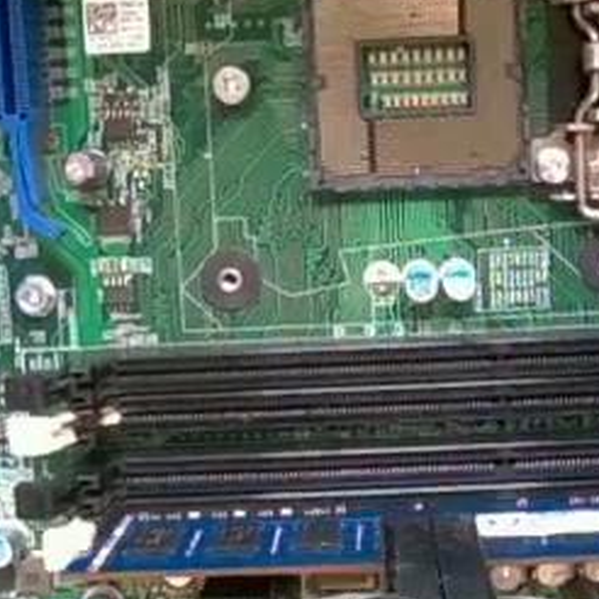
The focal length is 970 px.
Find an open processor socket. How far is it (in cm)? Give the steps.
Position in the image: (422, 81)
Edges: (312, 83), (521, 76)
Apparent span = sqrt((521 - 312)^2 + (83 - 76)^2) = 209 px
Physical span: about 4.0 cm
Distance from the camera = focal length * physical span / apparent span = 970 * 4.0 / 209 = 18.6 cm
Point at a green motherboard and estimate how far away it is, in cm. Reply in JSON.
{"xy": [242, 193], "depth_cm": 18.9}
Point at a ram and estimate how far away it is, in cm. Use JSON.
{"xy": [242, 539], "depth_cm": 17.7}
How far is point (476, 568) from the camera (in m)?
0.139
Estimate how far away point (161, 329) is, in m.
0.192
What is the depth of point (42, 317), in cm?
19.2
